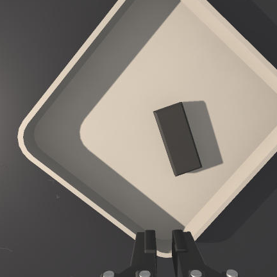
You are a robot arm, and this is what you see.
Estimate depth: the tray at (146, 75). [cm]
Roughly 19.9 centimetres from the viewpoint.

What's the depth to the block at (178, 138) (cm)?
The block at (178, 138) sits about 19.4 centimetres away.

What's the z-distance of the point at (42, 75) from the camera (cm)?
20.0 centimetres.

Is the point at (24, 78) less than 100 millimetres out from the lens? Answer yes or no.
No.

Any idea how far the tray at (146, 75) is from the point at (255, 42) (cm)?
Around 8.6 centimetres.

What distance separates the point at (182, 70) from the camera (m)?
I'd say 0.199 metres.

